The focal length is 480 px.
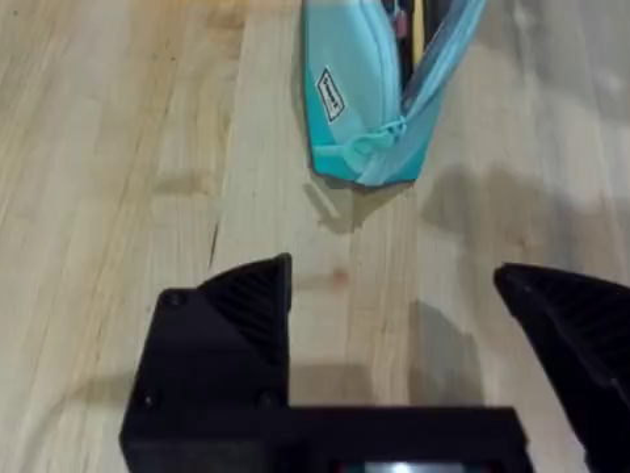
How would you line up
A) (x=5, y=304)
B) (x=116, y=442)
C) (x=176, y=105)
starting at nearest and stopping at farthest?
(x=116, y=442), (x=5, y=304), (x=176, y=105)

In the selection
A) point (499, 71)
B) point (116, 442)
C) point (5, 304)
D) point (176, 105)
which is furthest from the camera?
point (499, 71)

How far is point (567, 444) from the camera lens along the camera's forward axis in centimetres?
29.2

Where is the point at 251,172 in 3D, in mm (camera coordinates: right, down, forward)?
(-45, -45, 334)

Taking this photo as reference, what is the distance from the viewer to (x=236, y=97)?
0.357 metres

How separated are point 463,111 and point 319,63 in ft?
0.407

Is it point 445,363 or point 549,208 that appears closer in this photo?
point 445,363

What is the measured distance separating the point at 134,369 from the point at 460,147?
0.273 meters

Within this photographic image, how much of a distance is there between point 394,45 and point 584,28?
25.3cm

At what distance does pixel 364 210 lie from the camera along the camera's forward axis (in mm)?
334

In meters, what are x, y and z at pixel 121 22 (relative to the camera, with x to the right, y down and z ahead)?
(-0.153, -0.169, 0.371)

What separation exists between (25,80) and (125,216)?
5.40 inches

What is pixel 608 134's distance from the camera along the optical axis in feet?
1.256

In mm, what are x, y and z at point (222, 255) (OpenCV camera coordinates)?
(-61, 12, 309)

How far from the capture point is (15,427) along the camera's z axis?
0.846ft

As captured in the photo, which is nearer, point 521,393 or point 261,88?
point 521,393

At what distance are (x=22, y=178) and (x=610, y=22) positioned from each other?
489 mm

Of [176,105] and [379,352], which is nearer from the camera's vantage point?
[379,352]

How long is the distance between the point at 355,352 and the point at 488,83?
242mm

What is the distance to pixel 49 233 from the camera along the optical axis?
30.1cm

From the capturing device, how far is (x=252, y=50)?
0.375 metres

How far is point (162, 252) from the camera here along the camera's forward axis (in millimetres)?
305

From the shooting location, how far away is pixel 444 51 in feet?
0.909
